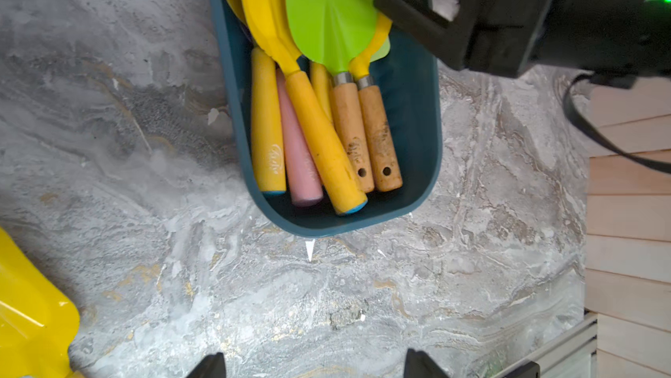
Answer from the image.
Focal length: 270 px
How far must I push the gripper forward so the fingertips line up with the shallow teal plastic storage box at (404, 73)?
A. 0.25 m
B. 0.18 m
C. 0.09 m
D. 0.13 m
=> B
distance left right from fingers to the shallow teal plastic storage box?
A. 0.07 m right
B. 0.07 m left
=> A
Tell me whether the shallow teal plastic storage box is above or below the gripper axis in the wrist view, and how far.
A. 0.08 m up
B. 0.08 m down
=> A
Give the straight-line distance between the yellow shovel at (9, 319) and the tool tip.
A. 0.18 m
B. 0.13 m
C. 0.06 m
D. 0.09 m
=> A
